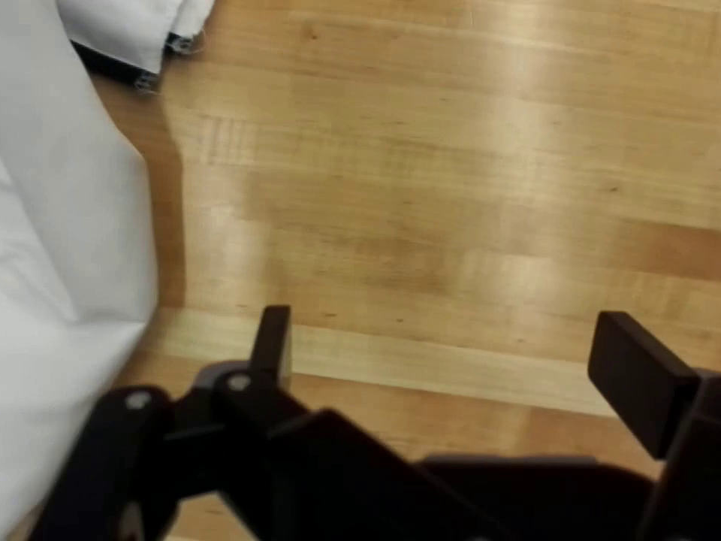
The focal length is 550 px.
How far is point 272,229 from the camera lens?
296mm

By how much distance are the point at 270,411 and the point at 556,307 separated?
0.753ft

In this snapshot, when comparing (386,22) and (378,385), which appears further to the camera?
(378,385)

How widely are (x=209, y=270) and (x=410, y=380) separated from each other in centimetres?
12.5

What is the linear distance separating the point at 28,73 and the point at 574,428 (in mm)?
313

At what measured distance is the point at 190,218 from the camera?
0.970ft

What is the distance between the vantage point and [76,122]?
0.23m

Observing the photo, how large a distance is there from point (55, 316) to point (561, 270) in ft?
0.88

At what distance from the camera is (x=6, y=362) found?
28.1 centimetres

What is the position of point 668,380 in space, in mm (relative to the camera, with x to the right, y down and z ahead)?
(70, 25, 127)

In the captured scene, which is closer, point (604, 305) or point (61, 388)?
point (61, 388)

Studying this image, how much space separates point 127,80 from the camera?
0.28m

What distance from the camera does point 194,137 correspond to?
0.954 feet

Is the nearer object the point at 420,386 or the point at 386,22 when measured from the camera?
the point at 386,22

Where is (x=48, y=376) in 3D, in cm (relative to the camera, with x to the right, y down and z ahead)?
(-15.9, 5.4, 27.6)

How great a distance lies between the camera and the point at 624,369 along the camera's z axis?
0.14m

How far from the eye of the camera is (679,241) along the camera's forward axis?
0.29m

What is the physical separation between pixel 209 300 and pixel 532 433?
0.19m

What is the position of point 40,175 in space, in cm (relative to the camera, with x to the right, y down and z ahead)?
(-13.8, -4.1, 23.4)

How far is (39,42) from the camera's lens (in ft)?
0.74

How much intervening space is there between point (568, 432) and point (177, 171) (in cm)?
25.5
